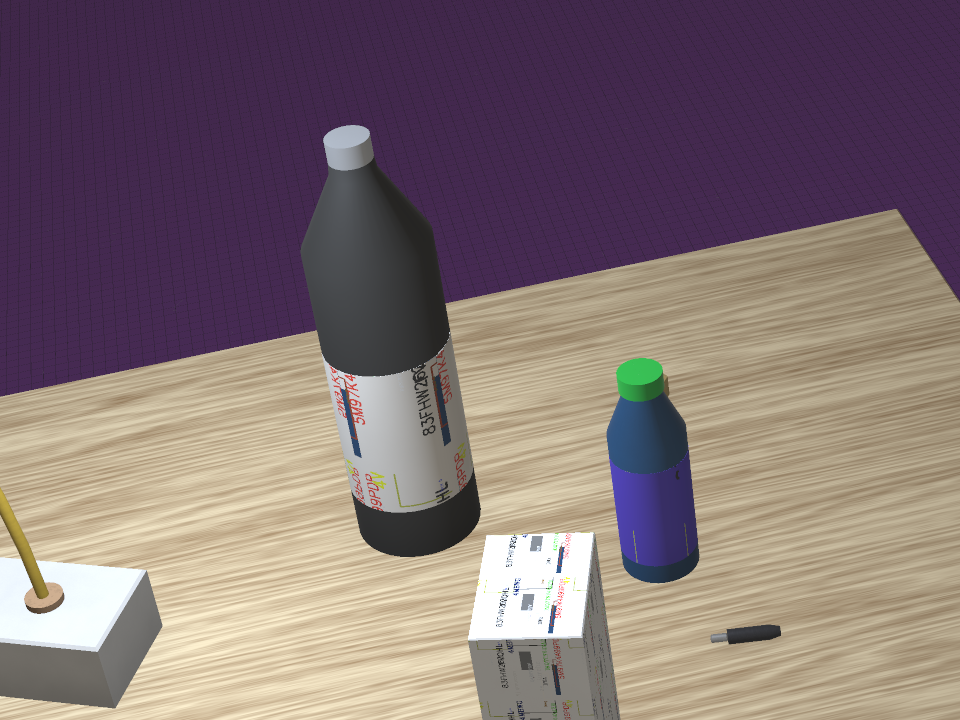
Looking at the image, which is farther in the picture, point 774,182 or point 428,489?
point 774,182

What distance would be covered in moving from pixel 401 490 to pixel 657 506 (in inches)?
7.12

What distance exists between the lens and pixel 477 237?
12.084 feet

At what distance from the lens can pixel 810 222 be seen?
3581mm

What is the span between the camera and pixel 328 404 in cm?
170.8

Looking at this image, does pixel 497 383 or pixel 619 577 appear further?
pixel 497 383

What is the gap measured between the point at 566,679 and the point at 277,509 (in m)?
0.42

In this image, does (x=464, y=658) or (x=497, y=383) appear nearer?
(x=464, y=658)

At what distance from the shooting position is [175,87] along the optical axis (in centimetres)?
429.9

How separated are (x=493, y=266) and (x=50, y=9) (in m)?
1.55

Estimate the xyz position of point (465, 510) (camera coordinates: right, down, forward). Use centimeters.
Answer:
(-1.0, 10.5, 154.1)

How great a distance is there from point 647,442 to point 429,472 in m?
0.17

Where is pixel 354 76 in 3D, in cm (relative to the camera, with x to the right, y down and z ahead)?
(-24.1, -54.4, 423.3)

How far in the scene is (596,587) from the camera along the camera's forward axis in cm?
128.7

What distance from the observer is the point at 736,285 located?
1.77m

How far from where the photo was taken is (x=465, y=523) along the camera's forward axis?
5.070 feet

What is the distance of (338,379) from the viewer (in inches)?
57.93

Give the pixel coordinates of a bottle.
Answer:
[651, 477]
